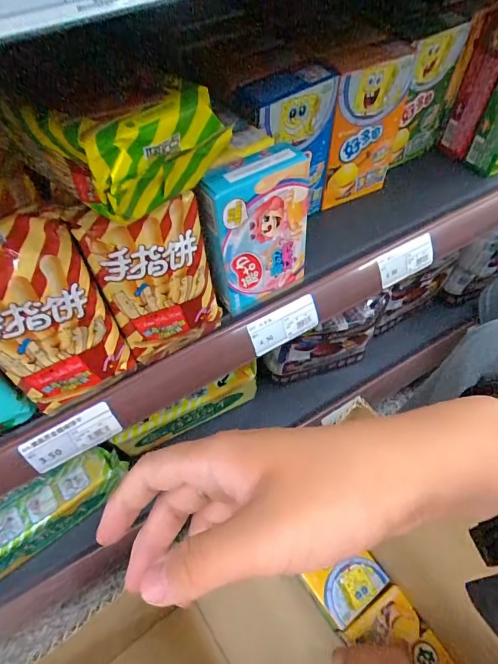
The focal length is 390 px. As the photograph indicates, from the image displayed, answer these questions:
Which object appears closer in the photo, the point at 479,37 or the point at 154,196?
the point at 154,196

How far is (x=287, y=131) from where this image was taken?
35.6 cm

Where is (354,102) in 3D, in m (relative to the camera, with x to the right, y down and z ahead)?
(0.101, -0.220, 0.373)

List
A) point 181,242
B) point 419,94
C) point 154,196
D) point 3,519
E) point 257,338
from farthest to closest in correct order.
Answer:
point 3,519 > point 419,94 > point 257,338 > point 181,242 > point 154,196

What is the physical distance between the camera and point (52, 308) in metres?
0.262

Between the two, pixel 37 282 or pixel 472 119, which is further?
pixel 472 119

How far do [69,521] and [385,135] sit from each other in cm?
62.0

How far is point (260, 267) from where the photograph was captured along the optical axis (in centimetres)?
35.3

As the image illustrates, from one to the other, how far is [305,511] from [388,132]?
1.424 ft

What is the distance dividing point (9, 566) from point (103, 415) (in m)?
0.324

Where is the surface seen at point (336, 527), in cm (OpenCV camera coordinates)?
(2.8, 6.3, 12.5)

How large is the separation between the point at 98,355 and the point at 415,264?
0.360 m

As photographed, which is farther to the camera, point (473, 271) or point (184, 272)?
point (473, 271)

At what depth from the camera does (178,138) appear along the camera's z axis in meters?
0.219

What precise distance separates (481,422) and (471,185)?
465 millimetres

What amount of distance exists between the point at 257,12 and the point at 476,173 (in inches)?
13.83

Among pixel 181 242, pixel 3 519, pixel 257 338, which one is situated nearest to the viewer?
pixel 181 242

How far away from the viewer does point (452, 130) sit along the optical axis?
514 millimetres

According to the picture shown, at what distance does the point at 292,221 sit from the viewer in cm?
33.7

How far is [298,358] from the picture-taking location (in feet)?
1.901

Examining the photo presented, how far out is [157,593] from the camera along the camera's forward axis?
0.143 metres

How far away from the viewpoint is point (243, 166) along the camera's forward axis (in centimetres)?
29.4

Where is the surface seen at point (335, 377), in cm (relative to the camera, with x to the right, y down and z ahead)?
(14.8, 7.8, 66.6)
